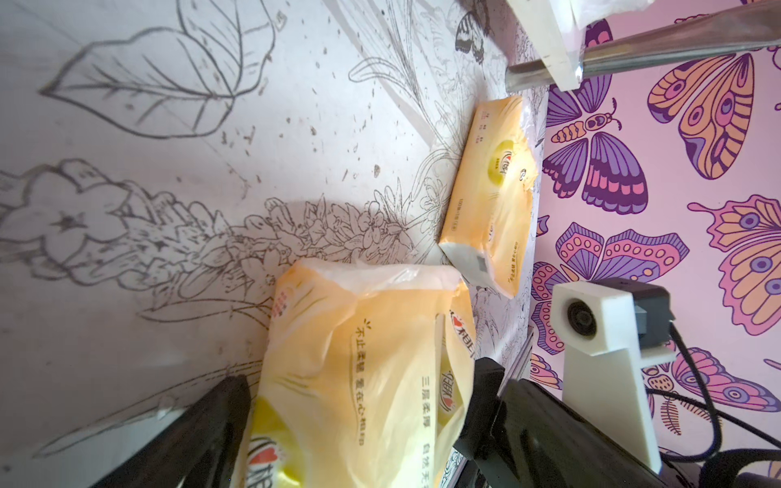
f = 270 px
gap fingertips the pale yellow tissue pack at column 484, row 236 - 12.5 centimetres
